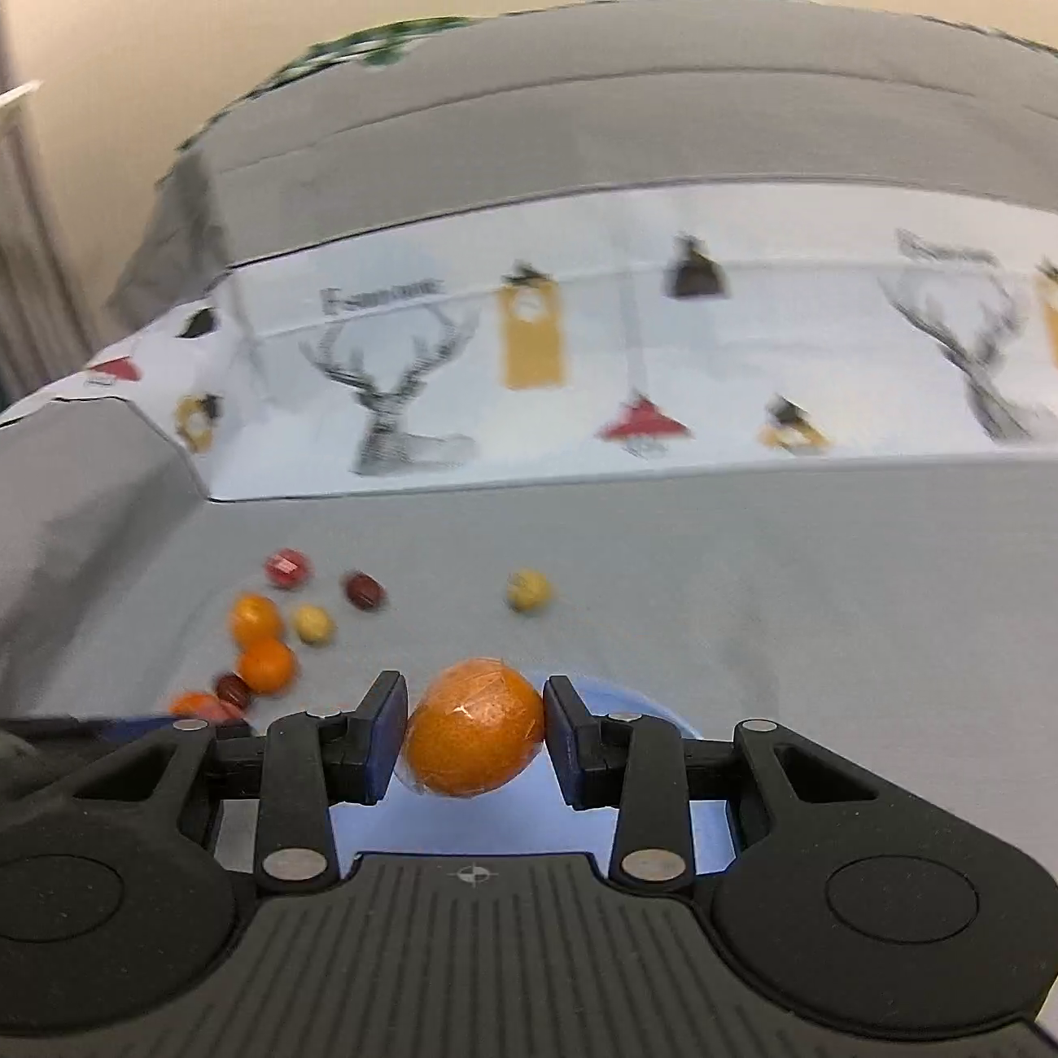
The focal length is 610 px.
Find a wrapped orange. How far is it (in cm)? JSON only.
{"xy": [472, 727], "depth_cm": 13.3}
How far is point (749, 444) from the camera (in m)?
0.483
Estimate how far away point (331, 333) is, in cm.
62.1
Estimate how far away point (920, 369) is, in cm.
45.8
